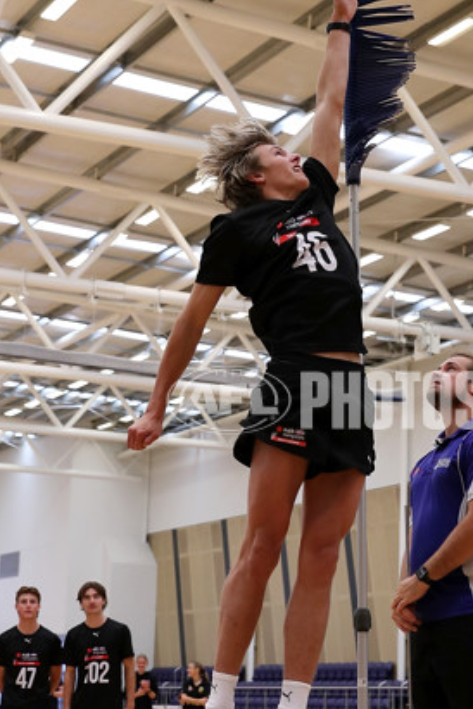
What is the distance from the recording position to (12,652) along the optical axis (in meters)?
12.2

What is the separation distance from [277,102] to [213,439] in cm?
1986

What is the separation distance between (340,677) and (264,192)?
30065 mm

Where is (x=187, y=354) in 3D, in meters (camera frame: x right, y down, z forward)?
(-0.13, 0.00, 3.93)

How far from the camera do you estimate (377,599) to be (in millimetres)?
33018

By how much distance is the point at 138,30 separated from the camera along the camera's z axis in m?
17.1

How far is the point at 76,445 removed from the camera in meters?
43.3

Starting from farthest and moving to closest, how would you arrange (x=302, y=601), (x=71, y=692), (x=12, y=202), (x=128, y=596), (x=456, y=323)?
(x=128, y=596) → (x=456, y=323) → (x=12, y=202) → (x=71, y=692) → (x=302, y=601)

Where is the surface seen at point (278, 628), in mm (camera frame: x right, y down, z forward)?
(1082, 7039, 37272)

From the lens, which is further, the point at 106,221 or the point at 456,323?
the point at 456,323

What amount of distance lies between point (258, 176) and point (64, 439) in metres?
39.7

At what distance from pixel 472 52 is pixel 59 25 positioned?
5097mm

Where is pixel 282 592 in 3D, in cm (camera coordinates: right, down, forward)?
(117, 608, 3711)

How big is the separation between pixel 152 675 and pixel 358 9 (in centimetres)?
3625

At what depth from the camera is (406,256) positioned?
26007 mm

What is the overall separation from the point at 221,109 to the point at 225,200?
54.4ft

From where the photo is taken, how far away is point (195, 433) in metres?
40.2

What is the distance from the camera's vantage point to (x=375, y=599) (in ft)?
109

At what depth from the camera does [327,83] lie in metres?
4.42

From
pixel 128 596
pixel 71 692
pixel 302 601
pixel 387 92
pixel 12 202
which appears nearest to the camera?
pixel 302 601

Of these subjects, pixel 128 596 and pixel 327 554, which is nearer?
pixel 327 554

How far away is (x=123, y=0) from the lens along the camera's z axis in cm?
1762

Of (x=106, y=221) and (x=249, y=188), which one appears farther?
(x=106, y=221)
